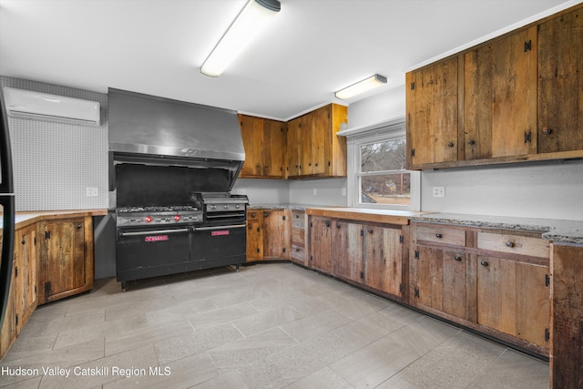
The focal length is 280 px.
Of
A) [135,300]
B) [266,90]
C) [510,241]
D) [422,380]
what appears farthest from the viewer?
[266,90]

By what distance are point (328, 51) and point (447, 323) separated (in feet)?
8.83

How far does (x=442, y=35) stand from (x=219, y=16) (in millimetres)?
1865

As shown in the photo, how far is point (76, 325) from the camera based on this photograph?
2.39 meters

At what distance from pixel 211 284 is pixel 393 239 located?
2168 millimetres

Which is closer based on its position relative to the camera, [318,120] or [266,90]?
[266,90]

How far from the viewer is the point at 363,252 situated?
3.13m

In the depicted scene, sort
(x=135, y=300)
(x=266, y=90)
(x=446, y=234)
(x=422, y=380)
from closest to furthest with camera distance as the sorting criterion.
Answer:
(x=422, y=380), (x=446, y=234), (x=135, y=300), (x=266, y=90)

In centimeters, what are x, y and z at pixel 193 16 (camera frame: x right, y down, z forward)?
(-75, -137, 216)

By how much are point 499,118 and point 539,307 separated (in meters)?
1.46

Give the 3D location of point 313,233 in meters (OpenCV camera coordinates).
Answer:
(0.31, 0.54, 3.88)

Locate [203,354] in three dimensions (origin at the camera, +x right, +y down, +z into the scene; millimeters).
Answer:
(-617, 1125, 1976)

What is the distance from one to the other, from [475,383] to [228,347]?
1.61 metres

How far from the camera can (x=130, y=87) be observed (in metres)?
3.50

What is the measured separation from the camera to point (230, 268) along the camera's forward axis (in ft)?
13.6

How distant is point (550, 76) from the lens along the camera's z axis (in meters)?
2.08

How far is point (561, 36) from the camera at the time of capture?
2029mm

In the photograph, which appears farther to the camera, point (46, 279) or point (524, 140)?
point (46, 279)

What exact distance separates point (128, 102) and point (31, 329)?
8.45 feet

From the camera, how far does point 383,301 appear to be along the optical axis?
115 inches

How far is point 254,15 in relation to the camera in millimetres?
2068

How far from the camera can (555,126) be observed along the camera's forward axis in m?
2.07

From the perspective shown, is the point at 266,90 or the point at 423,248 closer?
the point at 423,248
